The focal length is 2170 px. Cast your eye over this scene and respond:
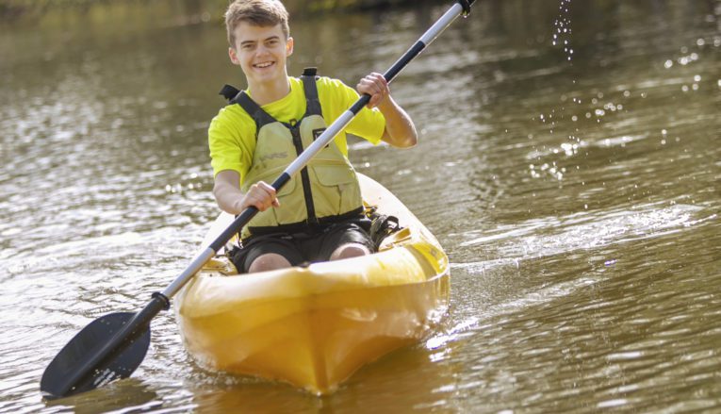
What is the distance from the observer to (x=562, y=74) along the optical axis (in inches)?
942

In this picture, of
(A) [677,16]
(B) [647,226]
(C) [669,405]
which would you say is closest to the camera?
(C) [669,405]

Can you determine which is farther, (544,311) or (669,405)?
(544,311)

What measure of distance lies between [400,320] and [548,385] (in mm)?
950

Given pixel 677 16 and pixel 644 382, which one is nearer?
pixel 644 382

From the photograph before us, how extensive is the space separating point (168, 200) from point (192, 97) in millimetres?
12528

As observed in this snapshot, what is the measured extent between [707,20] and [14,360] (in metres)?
20.0

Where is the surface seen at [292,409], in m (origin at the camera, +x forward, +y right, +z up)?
(7.99, -0.25, -0.75)

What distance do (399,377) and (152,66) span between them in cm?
3115

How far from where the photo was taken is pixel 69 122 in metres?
28.2

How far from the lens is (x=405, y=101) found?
77.4 ft

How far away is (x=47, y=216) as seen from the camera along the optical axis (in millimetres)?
17125

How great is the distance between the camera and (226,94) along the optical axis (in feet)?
31.9

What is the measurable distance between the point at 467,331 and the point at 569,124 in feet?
30.4

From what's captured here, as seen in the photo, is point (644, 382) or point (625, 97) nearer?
point (644, 382)

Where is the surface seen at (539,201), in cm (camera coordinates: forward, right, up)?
(1356, 112, 4)

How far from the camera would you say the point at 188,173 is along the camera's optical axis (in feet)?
62.5

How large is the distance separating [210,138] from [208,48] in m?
33.6

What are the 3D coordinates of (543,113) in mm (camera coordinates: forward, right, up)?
(19687, 1662, 848)

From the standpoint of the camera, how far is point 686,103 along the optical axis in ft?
59.4

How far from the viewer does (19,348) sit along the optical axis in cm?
1048

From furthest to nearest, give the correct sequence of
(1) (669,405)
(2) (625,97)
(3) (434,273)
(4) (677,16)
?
1. (4) (677,16)
2. (2) (625,97)
3. (3) (434,273)
4. (1) (669,405)

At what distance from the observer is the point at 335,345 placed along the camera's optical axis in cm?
796
